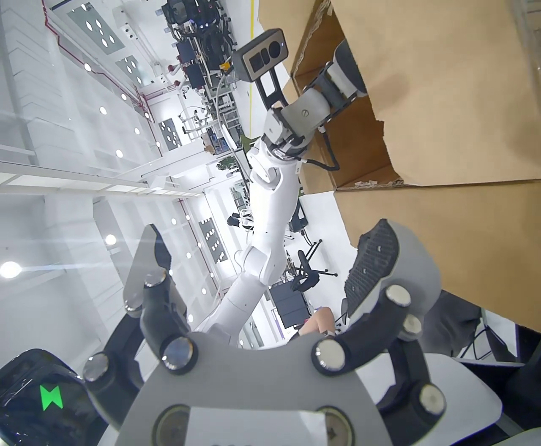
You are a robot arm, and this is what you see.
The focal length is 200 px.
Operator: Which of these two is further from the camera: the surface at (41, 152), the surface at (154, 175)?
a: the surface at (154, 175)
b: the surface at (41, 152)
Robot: a
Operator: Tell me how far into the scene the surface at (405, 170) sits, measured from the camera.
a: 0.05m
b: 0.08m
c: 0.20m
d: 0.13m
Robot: c
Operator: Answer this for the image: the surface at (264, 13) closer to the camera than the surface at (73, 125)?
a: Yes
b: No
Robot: a
